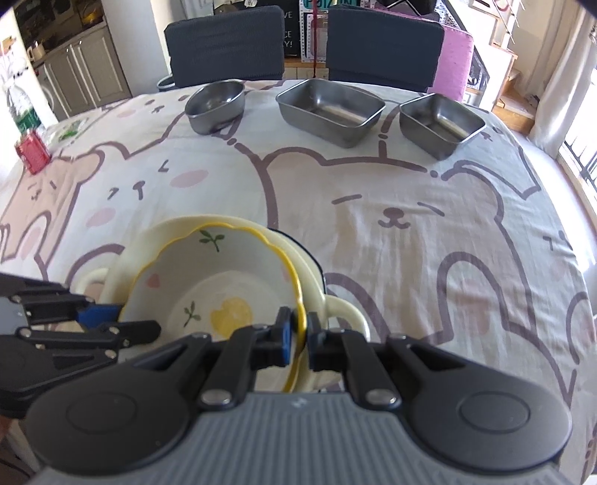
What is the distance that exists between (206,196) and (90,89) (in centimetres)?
267.0

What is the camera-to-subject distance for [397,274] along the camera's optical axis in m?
0.256

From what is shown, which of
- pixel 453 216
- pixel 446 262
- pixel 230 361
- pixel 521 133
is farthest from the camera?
pixel 521 133

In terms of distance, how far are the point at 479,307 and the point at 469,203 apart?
0.467 ft

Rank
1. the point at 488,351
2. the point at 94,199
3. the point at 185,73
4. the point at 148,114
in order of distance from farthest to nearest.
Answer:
the point at 185,73 > the point at 148,114 > the point at 94,199 > the point at 488,351

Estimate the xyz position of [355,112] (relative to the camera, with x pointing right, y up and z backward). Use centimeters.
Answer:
(8.6, 21.4, -37.8)

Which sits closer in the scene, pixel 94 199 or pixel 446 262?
pixel 446 262

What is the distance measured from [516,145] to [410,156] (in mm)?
274

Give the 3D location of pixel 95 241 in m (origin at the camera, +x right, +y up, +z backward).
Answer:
(-0.258, 0.015, -0.283)

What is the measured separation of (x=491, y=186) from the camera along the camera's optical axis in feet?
1.045

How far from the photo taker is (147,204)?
309mm

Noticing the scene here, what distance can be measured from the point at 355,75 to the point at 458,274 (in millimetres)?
858

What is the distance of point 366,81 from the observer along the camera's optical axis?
83.0 cm

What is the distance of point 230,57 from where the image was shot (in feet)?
2.359

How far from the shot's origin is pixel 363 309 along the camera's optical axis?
24.0cm

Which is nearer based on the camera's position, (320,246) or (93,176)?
(320,246)

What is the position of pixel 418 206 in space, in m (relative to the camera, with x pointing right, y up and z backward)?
(0.139, 0.054, -0.299)

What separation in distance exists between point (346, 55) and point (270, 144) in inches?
26.92

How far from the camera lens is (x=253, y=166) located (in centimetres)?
33.6

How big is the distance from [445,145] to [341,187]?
0.508ft

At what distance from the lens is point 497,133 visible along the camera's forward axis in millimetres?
395

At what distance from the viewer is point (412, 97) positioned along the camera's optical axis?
17.15 inches

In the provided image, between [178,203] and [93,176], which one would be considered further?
[93,176]
